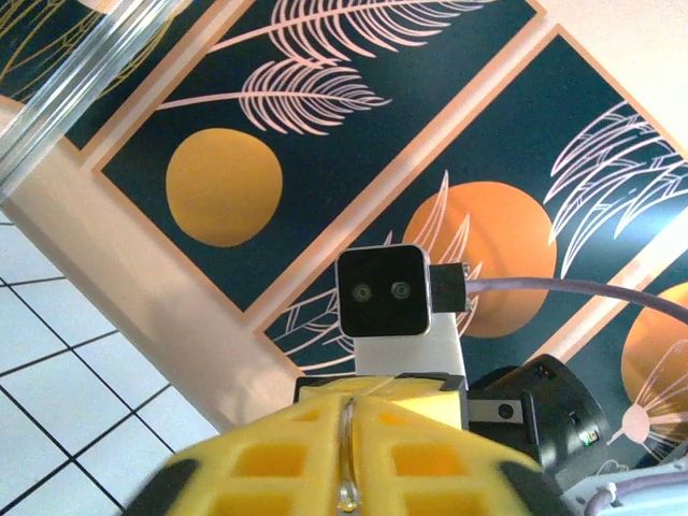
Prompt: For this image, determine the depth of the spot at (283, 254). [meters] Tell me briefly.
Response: The camera is separated from the spot at (283, 254) by 0.638 meters.

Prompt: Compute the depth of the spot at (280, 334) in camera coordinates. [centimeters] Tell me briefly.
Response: In camera coordinates, the spot at (280, 334) has a depth of 64.4 centimeters.

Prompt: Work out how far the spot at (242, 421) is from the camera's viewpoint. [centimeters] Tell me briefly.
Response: The z-distance from the camera to the spot at (242, 421) is 65.4 centimeters.

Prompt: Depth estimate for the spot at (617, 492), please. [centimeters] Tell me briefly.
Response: The spot at (617, 492) has a depth from the camera of 28.8 centimeters.

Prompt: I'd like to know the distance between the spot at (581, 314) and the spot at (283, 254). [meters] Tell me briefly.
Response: The Euclidean distance from the spot at (581, 314) to the spot at (283, 254) measures 0.450 meters.

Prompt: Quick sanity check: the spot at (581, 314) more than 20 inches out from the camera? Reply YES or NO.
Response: YES

